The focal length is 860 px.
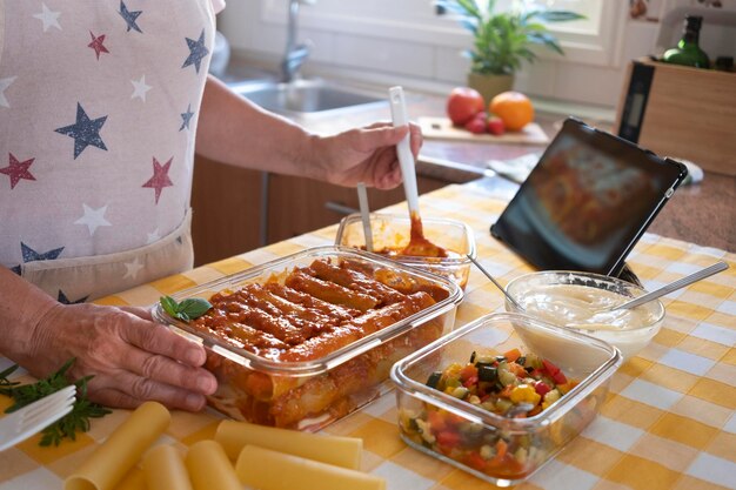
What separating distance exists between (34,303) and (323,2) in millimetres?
2388

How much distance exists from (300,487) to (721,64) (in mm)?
1560

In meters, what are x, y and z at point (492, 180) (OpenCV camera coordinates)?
(0.27, -0.14, 1.85)

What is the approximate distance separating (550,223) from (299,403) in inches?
27.1

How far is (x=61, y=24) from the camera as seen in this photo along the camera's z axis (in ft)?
3.46

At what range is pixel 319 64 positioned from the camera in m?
3.13

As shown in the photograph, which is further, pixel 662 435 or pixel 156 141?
pixel 156 141

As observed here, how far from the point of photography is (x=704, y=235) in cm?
156

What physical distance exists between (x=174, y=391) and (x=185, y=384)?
28 mm

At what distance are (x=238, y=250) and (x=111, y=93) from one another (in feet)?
4.38

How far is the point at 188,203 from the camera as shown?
1.36 metres

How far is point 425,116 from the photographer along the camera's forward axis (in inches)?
98.3

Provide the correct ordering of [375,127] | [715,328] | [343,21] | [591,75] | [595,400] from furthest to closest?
[343,21] > [591,75] > [375,127] > [715,328] > [595,400]

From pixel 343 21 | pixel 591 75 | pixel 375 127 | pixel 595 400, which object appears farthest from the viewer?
pixel 343 21

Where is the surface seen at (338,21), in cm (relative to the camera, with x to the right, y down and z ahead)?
(-11, -79, 302)

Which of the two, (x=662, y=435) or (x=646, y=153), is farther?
(x=646, y=153)

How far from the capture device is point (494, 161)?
6.42 feet

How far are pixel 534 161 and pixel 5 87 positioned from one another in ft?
4.03

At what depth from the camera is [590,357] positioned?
0.90 meters

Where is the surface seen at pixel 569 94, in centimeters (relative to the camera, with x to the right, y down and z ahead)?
(60, -45, 256)

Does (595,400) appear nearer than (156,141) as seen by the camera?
Yes

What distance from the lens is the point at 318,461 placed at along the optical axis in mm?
759

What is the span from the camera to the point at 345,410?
86 centimetres
